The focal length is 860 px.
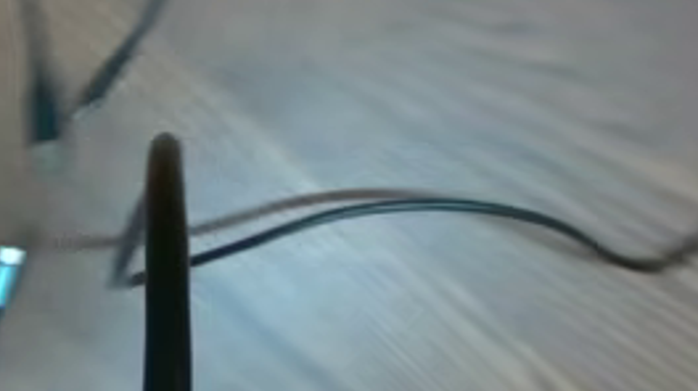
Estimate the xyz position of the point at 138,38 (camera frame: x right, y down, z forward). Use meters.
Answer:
(-0.097, -0.073, 0.394)

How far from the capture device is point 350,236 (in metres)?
0.423

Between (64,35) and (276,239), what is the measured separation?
0.447 ft

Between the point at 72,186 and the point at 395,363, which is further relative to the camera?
the point at 395,363

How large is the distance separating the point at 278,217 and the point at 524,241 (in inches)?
4.92

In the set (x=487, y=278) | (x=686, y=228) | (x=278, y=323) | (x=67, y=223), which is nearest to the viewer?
(x=67, y=223)

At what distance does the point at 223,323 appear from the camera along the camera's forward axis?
405 millimetres

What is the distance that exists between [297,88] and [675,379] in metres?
0.248

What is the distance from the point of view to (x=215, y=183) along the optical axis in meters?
0.404

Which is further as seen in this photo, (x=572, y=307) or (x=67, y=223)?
(x=572, y=307)

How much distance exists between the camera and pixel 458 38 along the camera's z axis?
1.444ft

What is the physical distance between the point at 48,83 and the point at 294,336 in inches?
6.56

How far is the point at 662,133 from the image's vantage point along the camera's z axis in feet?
1.550

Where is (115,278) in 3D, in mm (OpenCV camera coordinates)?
(-109, 38, 389)

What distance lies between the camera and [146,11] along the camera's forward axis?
0.395 metres

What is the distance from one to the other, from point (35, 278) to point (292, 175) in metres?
0.130

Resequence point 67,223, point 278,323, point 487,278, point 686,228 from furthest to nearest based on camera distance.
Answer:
point 686,228, point 487,278, point 278,323, point 67,223

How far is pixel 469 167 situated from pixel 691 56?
0.128 m

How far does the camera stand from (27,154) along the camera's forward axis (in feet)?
1.240

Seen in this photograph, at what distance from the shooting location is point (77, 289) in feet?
1.260

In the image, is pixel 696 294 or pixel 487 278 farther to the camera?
pixel 696 294

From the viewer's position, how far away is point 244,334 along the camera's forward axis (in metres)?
0.408

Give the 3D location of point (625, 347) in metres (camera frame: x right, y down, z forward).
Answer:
(0.137, 0.079, 0.467)
